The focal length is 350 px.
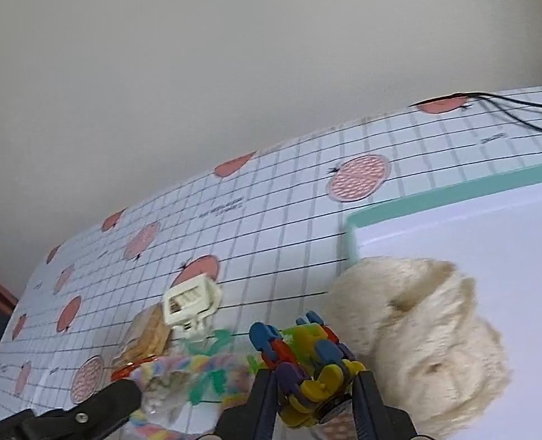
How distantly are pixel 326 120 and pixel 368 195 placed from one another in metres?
0.190

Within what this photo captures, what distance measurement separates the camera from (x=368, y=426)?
7.7 cm

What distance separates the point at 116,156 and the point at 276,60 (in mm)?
342

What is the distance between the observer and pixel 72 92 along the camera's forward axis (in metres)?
0.510

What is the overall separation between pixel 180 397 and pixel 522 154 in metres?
0.357

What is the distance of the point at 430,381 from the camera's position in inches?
4.99

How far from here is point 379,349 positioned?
0.497ft

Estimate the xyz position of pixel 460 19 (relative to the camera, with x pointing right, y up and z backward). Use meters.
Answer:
(0.216, 0.264, -0.327)

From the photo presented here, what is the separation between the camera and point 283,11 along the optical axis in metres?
0.380

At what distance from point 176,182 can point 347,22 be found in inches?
14.73

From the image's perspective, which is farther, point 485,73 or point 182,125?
point 182,125

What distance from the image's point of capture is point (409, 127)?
0.356 m

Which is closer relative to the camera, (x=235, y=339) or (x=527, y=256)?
(x=527, y=256)

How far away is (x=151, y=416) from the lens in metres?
0.214

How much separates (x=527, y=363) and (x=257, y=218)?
28.7 cm

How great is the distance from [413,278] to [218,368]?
153 mm

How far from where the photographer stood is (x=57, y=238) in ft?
2.658

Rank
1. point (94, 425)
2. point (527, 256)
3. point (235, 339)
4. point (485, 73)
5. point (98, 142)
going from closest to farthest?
point (94, 425), point (527, 256), point (235, 339), point (485, 73), point (98, 142)

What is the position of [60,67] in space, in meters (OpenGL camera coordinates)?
(-0.365, 0.282, -0.476)

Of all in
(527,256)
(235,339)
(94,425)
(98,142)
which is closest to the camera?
(94,425)

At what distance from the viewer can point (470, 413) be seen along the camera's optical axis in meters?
0.127

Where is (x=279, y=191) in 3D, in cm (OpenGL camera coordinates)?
(0.9, 3.2, -38.6)

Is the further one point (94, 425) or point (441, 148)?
point (441, 148)
